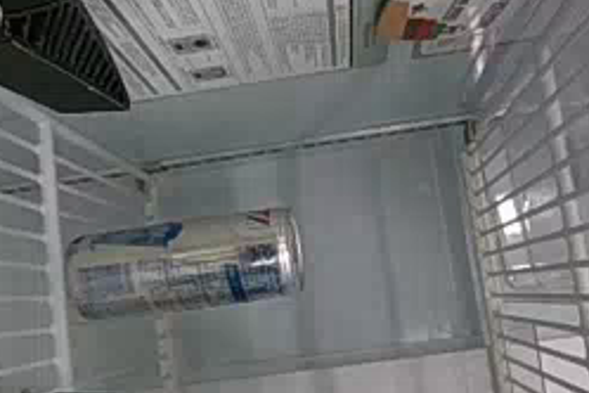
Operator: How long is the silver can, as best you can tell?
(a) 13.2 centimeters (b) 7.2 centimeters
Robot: a
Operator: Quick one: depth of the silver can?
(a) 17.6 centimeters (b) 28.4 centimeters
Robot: b
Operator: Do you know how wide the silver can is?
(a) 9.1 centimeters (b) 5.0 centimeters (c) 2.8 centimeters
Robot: b
